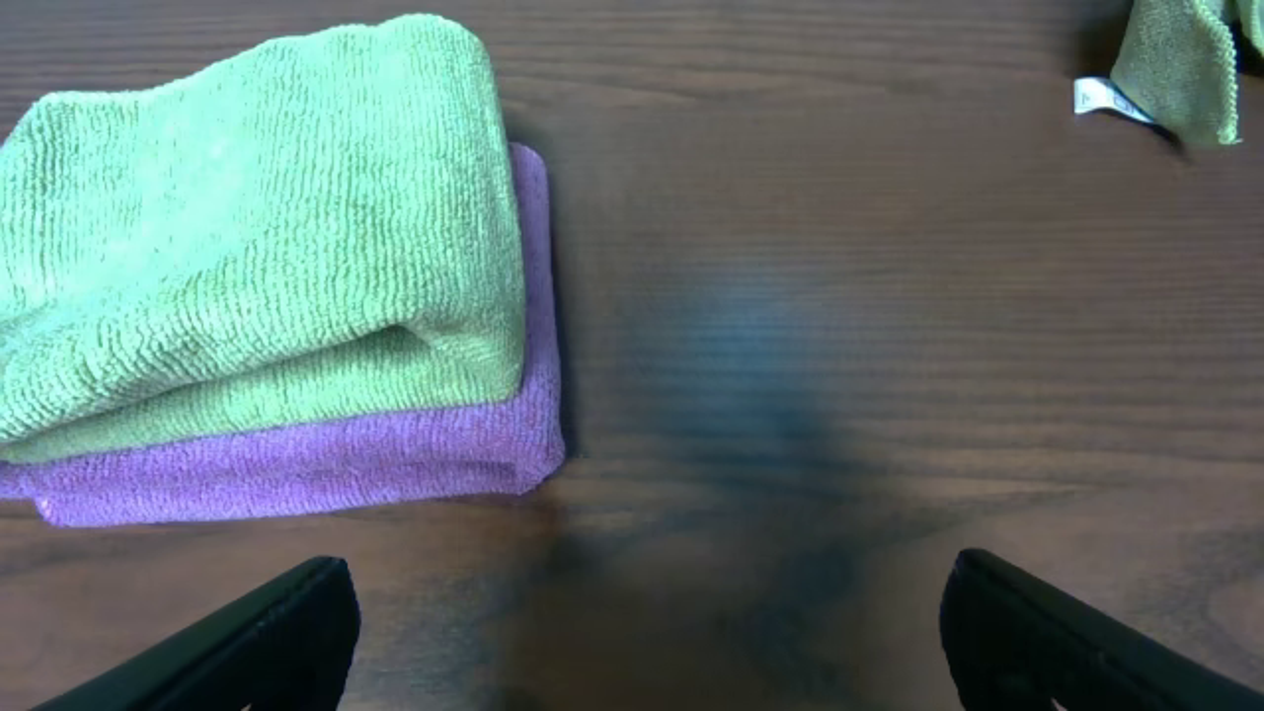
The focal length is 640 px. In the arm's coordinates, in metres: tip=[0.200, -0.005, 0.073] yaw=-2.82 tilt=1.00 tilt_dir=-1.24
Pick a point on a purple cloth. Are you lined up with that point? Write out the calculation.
Purple cloth: at (384, 457)
Going straight down, the gripper lands at: (632, 653)
Gap right in the image ≈ -0.065 m
Gap up in the image ≈ 0.044 m
Image right, in the arm's axes = (cos(yaw), sin(yaw)) = (cos(-2.82), sin(-2.82)) = (-0.949, -0.316)
Image up, in the arm's axes = (-sin(yaw), cos(yaw)) = (0.316, -0.949)
Move = gap right * image right + gap up * image up = -0.065 * (-0.949, -0.316) + 0.044 * (0.316, -0.949) = (0.076, -0.021) m
Target = tip + move = (0.200, -0.005) + (0.076, -0.021) = (0.276, -0.026) m
Length of the move = sqrt(0.076^2 + (-0.021)^2) = 0.079 m
Lined up (within 0.02 m)? 0.079 >= 0.02, so no
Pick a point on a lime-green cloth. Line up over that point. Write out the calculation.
Lime-green cloth: at (261, 243)
Going straight down, the gripper lands at: (632, 653)
Gap right in the image ≈ -0.079 m
Gap up in the image ≈ 0.070 m
Image right, in the arm's axes = (cos(yaw), sin(yaw)) = (cos(-2.82), sin(-2.82)) = (-0.949, -0.316)
Image up, in the arm's axes = (-sin(yaw), cos(yaw)) = (0.316, -0.949)
Move = gap right * image right + gap up * image up = -0.079 * (-0.949, -0.316) + 0.070 * (0.316, -0.949) = (0.097, -0.041) m
Target = tip + move = (0.200, -0.005) + (0.097, -0.041) = (0.297, -0.046) m
Length of the move = sqrt(0.097^2 + (-0.041)^2) = 0.105 m
Lined up already (within 0.02 m)? 0.105 >= 0.02, so no
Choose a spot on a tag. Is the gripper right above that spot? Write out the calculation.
Tag: at (1099, 95)
Going straight down, the gripper lands at: (632, 653)
Gap right in the image ≈ 0.200 m
Gap up in the image ≈ 0.220 m
Image right, in the arm's axes = (cos(yaw), sin(yaw)) = (cos(-2.82), sin(-2.82)) = (-0.949, -0.316)
Image up, in the arm's axes = (-sin(yaw), cos(yaw)) = (0.316, -0.949)
Move = gap right * image right + gap up * image up = 0.200 * (-0.949, -0.316) + 0.220 * (0.316, -0.949) = (-0.120, -0.272) m
Target = tip + move = (0.200, -0.005) + (-0.120, -0.272) = (0.080, -0.277) m
Length of the move = sqrt((-0.120)^2 + (-0.272)^2) = 0.297 m
Lined up (within 0.02 m)? 0.297 >= 0.02, so no
